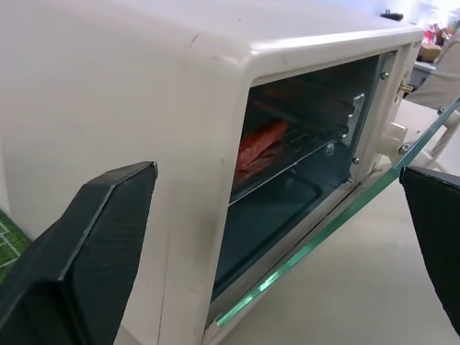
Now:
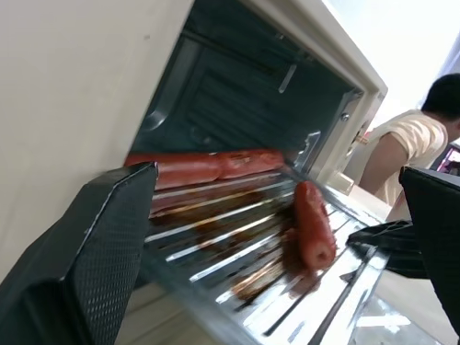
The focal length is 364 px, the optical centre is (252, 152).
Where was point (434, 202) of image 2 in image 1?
on the gripper
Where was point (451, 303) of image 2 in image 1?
on the gripper
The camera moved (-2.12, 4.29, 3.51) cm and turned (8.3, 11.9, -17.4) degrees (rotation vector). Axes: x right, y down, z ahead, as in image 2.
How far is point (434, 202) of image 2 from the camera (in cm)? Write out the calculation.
In image 1: it moves with the camera, so can't triangulate
Depth by eye ≈ 8.5 cm
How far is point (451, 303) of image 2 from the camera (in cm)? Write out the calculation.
In image 1: it moves with the camera, so can't triangulate
Depth by eye ≈ 7.5 cm
